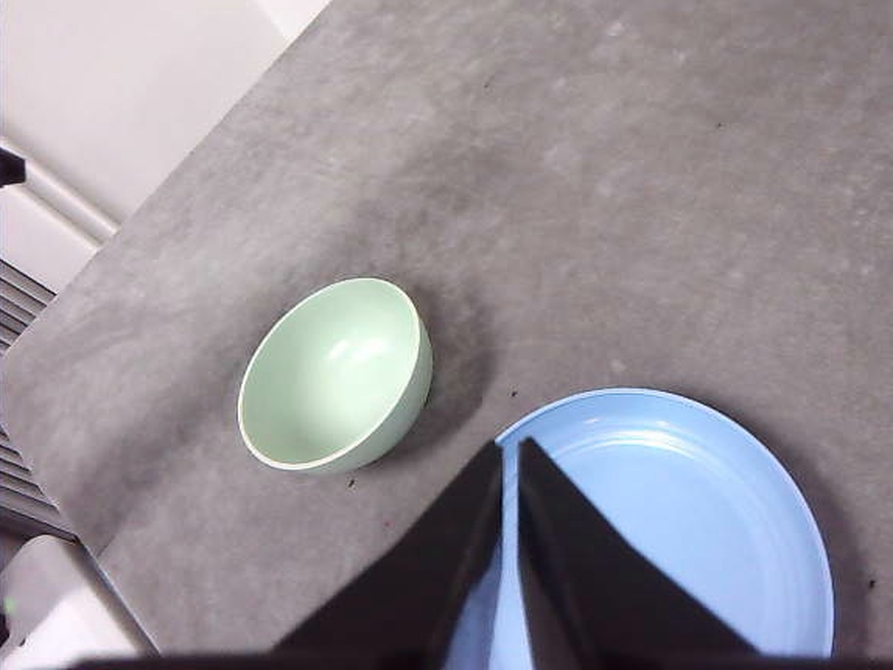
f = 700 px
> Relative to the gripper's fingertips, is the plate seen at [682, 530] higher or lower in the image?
Lower.
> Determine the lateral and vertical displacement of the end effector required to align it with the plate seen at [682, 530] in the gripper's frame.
87 mm right; 167 mm down.
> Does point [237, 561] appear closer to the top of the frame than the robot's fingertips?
No.
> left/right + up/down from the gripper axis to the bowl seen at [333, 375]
126 mm left; 166 mm down.
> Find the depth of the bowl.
508 mm.
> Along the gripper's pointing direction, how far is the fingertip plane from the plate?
183 mm.
